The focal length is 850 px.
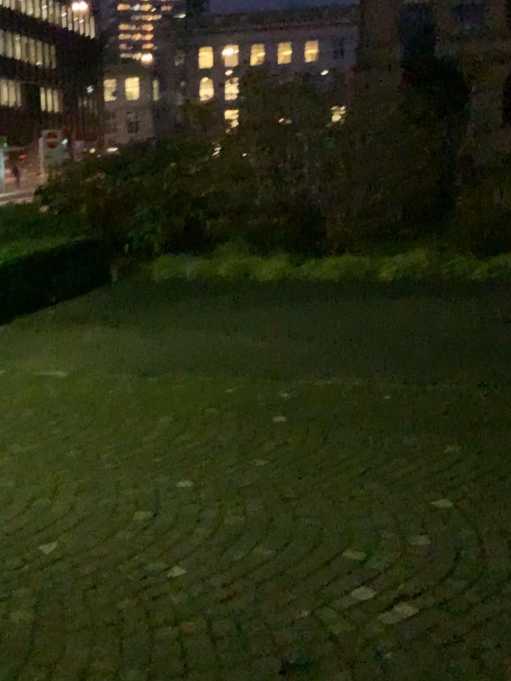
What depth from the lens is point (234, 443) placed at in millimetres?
4810

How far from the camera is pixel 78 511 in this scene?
3.92 metres

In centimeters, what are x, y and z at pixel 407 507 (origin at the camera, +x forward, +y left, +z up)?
(393, -68, -76)

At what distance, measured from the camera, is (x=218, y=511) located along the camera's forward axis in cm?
390

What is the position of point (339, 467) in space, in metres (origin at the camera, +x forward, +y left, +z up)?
(4.44, -0.43, -0.66)

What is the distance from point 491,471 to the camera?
4.33 metres

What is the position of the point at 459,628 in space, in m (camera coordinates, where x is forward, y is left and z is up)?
(2.92, -0.68, -0.96)

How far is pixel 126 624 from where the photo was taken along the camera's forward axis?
297 centimetres

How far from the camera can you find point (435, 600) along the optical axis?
3101 mm

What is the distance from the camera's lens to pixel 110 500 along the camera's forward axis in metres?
4.05

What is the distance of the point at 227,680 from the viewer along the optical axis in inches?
104

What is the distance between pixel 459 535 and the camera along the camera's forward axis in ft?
11.9
